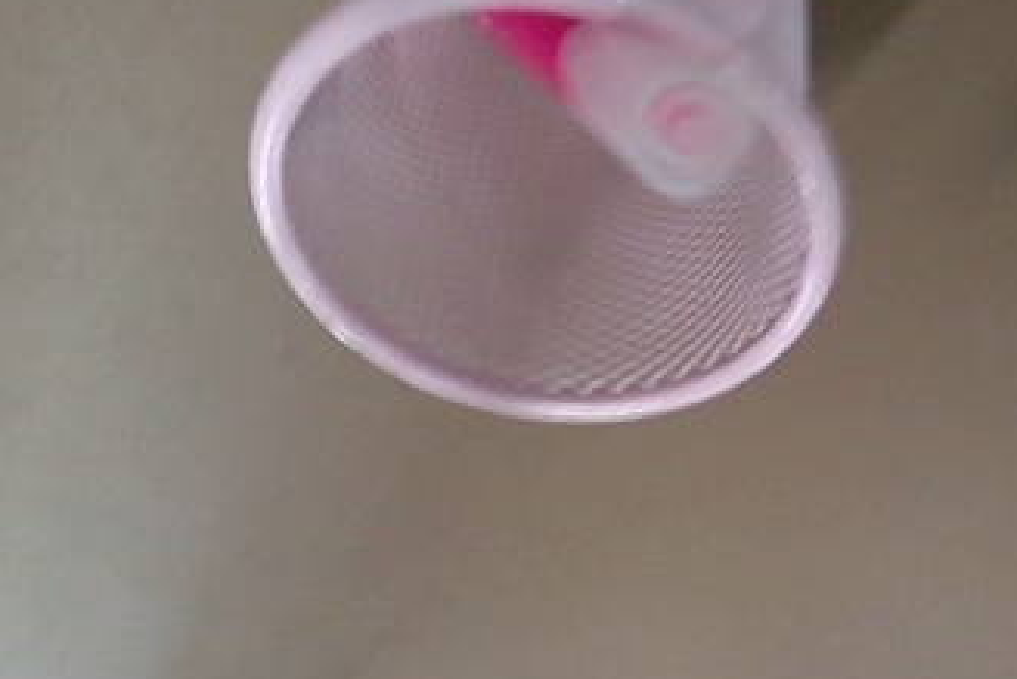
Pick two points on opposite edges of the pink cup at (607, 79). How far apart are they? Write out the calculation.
Physical span ≈ 7.7 cm
Endpoints: (271, 79), (810, 79)
Apparent span = 810 − 271 = 539 px
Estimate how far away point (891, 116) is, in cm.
27.6
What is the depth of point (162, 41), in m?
0.270
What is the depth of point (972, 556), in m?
0.440
